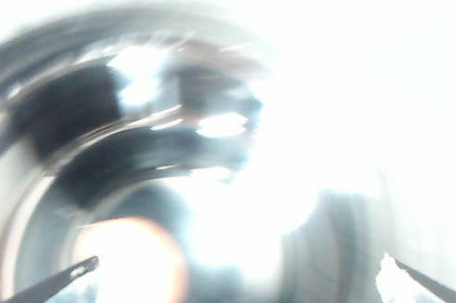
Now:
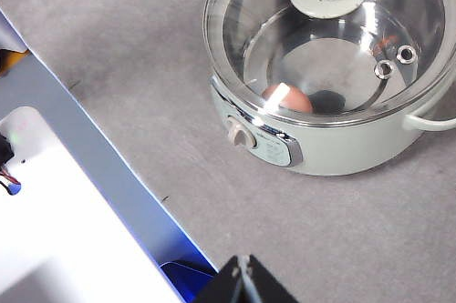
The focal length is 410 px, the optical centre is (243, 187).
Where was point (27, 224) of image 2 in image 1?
out of view
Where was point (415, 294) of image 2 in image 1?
out of view
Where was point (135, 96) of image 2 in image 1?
out of view
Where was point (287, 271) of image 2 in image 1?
out of view
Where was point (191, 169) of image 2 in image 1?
out of view
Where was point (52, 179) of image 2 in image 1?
out of view
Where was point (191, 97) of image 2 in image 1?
out of view
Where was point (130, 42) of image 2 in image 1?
out of view
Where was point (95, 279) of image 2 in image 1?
out of view
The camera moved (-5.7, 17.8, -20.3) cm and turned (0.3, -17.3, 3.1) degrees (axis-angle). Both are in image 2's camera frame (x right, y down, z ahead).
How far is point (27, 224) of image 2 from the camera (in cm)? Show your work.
Same point in image 1: out of view, so can't triangulate
Depth ≈ 50.3 cm
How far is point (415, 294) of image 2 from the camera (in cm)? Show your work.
Same point in image 1: out of view, so can't triangulate
Depth ≈ 41.5 cm
